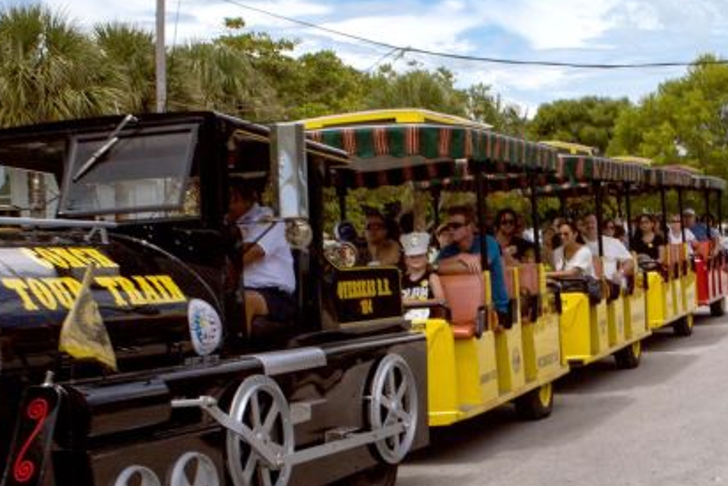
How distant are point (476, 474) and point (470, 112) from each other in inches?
1172

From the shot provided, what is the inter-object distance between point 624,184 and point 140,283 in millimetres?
10918

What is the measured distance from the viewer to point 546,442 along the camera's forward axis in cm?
1027

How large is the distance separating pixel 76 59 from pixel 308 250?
48.3ft

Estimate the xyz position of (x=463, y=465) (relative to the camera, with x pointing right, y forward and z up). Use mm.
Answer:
(747, 9486, -1663)

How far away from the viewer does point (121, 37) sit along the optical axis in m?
24.1

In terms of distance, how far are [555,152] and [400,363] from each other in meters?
4.63

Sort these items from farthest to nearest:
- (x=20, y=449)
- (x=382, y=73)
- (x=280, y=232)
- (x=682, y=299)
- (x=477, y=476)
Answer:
(x=382, y=73) > (x=682, y=299) > (x=477, y=476) > (x=280, y=232) > (x=20, y=449)

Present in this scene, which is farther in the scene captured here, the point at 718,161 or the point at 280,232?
the point at 718,161

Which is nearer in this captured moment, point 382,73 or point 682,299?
point 682,299

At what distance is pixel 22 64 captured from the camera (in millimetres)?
20566

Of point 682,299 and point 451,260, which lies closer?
point 451,260

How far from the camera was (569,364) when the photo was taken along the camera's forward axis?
13468mm

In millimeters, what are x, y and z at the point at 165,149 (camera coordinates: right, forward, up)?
(-1015, 6705, 478)

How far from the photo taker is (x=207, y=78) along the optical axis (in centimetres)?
2530

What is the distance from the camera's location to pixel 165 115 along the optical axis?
265 inches

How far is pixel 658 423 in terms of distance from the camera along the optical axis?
35.2 feet

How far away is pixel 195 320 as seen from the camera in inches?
245

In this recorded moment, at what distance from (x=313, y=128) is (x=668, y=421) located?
3.91 meters

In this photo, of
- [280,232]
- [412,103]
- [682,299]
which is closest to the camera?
[280,232]

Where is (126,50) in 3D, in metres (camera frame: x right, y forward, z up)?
(-4.33, 24.04, 3.52)

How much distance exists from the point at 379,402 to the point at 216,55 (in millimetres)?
18706

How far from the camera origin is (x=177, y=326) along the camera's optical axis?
610 centimetres
